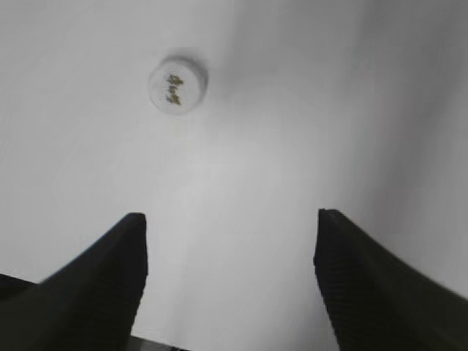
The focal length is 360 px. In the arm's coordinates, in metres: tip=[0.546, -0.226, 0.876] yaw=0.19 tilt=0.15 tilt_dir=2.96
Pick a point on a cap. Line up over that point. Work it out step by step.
Cap: at (178, 85)
Where the gripper would land: (251, 153)
Gap right in the image ≈ -0.038 m
Gap up in the image ≈ 0.038 m
Image right, in the arm's axes = (cos(yaw), sin(yaw)) = (cos(0.19), sin(0.19)) = (0.982, 0.189)
Image up, in the arm's axes = (-sin(yaw), cos(yaw)) = (-0.189, 0.982)
Move = gap right × image right + gap up × image up = -0.038 × (0.982, 0.189) + 0.038 × (-0.189, 0.982) = (-0.044, 0.030) m
Target = tip + move = (0.546, -0.226) + (-0.044, 0.030) = (0.502, -0.196) m
Distance to move = √((-0.044)² + 0.030²) = 0.053 m
Lined up before moving (within 0.02 m)? 0.053 ≥ 0.02, so no
